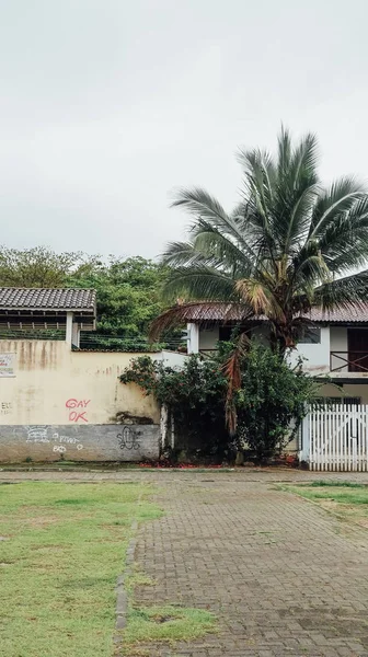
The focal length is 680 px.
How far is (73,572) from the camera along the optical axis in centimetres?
614

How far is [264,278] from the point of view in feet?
61.6

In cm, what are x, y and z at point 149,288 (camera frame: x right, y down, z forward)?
(-207, -240, 4059)

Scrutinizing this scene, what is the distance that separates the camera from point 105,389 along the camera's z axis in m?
19.5

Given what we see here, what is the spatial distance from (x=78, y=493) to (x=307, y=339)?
58.8 feet

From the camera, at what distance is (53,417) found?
19.2m

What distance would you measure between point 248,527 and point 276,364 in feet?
30.3

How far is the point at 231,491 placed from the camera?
1369 centimetres

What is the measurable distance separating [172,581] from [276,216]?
13473mm

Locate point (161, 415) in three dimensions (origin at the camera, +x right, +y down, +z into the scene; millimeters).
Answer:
(-650, 2520, 19562)

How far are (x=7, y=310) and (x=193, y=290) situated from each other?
18.5 ft

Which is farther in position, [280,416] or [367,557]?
[280,416]

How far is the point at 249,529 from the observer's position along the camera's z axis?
8898mm

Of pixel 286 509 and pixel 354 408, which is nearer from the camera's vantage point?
pixel 286 509

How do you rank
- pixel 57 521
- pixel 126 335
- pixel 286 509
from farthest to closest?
1. pixel 126 335
2. pixel 286 509
3. pixel 57 521

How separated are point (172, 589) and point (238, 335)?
13.9 metres

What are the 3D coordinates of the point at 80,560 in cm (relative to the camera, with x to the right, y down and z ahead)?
(-101, 227, 662)

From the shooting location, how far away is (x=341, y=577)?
6262 mm

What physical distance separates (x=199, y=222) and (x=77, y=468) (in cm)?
736

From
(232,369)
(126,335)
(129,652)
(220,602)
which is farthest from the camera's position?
(126,335)

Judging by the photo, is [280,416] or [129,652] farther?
[280,416]

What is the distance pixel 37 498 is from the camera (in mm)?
11578

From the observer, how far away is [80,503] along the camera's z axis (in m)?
11.0
